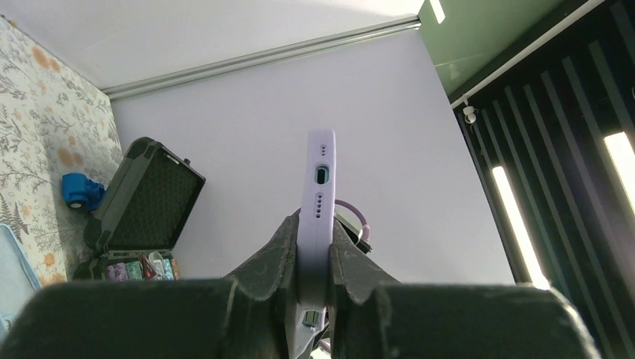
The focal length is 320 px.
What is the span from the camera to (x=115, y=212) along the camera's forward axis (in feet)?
1.770

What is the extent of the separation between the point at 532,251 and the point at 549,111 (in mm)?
1076

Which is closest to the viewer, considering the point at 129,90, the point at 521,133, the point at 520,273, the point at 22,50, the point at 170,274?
the point at 22,50

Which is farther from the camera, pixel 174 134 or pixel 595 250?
pixel 595 250

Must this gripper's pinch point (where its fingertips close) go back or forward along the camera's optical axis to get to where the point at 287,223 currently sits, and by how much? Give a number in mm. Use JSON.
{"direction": "back", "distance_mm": 18}

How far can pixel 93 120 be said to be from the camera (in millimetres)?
743

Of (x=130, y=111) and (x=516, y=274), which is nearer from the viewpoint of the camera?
(x=130, y=111)

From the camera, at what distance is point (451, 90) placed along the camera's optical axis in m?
2.587

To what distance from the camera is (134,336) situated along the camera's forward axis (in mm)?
31

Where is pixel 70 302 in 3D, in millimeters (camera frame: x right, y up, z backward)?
(-26, -12, -33)

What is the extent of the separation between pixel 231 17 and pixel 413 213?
0.691 m

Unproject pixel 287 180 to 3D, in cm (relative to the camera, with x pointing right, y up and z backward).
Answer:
(-8.8, 0.7, -91.3)

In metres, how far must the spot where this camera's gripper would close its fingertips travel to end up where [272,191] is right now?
0.768

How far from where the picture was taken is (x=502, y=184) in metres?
2.538

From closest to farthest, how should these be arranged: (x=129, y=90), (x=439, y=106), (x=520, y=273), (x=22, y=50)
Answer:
(x=22, y=50) < (x=129, y=90) < (x=439, y=106) < (x=520, y=273)

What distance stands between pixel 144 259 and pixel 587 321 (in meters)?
2.729

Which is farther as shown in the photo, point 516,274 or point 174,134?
point 516,274

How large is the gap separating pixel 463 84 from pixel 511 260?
151.7cm

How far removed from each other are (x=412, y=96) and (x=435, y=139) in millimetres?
147

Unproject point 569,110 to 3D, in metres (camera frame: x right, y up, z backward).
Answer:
(1.470, 0.427, -1.868)

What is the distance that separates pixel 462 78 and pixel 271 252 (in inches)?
106.27

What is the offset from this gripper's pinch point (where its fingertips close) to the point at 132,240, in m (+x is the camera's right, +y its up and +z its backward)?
(-0.363, -0.094, -0.477)

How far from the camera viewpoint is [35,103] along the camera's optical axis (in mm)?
559

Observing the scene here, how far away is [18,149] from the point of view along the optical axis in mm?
489

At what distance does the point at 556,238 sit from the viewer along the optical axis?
222.5cm

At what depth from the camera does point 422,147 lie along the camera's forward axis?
0.944 metres

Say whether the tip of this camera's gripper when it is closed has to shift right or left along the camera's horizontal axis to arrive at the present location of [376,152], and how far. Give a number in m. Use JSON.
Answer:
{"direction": "right", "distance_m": 0.168}
